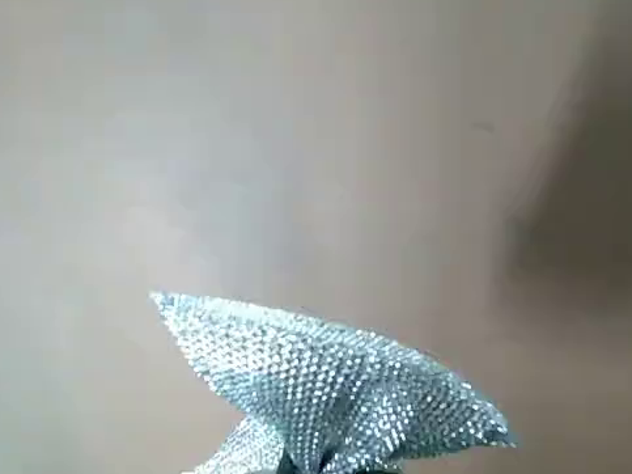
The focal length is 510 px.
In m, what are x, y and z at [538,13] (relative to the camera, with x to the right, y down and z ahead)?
(0.086, -0.087, 0.194)

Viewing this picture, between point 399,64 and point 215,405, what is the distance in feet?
0.785

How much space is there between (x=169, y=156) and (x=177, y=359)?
13.3cm

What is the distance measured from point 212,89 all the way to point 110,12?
63mm

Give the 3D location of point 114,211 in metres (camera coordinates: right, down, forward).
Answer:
(-0.116, -0.014, 0.305)

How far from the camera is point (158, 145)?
10.93 inches

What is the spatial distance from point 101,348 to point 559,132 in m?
0.311

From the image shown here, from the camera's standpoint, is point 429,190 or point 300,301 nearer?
point 429,190

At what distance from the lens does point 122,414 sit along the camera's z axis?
0.370m

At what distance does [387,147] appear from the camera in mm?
234

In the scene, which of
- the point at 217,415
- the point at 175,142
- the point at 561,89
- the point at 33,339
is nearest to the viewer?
the point at 561,89

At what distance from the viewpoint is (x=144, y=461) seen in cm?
38.0

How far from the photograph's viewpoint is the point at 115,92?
0.905 feet

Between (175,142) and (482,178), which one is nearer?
(482,178)

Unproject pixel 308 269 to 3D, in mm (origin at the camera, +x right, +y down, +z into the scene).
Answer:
(-4, 17, 271)

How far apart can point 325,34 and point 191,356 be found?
159 mm

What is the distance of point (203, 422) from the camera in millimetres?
343

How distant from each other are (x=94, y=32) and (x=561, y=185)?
237 mm

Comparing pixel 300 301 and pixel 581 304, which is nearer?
pixel 581 304

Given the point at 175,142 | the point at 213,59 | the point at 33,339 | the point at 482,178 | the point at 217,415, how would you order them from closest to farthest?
the point at 482,178 < the point at 213,59 < the point at 175,142 < the point at 217,415 < the point at 33,339

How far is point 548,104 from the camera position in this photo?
0.665 feet

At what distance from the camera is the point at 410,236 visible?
0.244m

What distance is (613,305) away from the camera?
220mm
